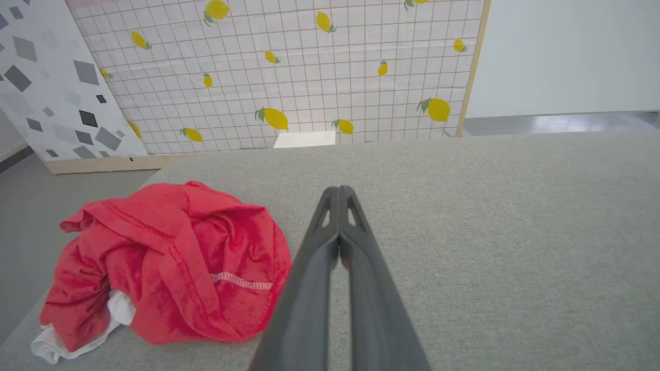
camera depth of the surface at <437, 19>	72 centimeters
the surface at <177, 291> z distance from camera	17 centimeters
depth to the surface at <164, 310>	17 centimeters
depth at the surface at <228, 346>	19 centimeters
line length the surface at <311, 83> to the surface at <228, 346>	79 centimeters
